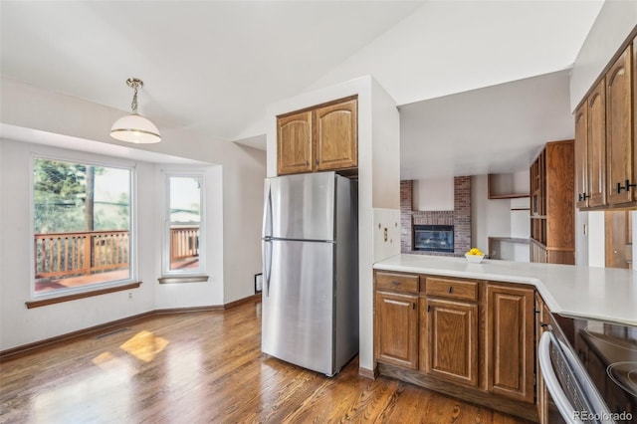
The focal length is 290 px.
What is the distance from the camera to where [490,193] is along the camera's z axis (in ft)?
23.9

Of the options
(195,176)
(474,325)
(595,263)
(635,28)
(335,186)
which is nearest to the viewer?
(635,28)

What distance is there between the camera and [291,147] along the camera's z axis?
2.81m

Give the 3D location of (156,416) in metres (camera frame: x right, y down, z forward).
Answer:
(-1.07, 1.35, 1.93)

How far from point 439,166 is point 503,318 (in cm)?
471

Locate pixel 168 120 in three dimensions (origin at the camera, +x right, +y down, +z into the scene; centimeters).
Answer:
(-176, -107, 343)

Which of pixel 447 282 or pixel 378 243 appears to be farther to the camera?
pixel 378 243

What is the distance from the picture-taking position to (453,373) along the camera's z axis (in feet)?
6.74

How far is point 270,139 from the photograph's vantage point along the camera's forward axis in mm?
2990

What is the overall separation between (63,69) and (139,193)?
1723 mm

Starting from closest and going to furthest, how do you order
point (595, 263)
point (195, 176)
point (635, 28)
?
1. point (635, 28)
2. point (595, 263)
3. point (195, 176)

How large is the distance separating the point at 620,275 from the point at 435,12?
2.47 m

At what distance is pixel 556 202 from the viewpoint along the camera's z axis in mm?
4012

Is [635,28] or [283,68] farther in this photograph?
[283,68]

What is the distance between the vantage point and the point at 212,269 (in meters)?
4.18

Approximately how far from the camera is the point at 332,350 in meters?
2.36

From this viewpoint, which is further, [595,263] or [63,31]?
[595,263]

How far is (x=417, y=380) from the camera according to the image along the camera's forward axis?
2256 millimetres

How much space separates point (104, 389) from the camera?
2.23m

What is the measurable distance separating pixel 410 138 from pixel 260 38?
7.68 feet

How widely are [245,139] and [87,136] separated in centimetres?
184

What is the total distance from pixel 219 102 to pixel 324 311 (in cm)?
261

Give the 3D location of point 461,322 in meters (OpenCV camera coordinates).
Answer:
(0.99, 0.77, 2.03)
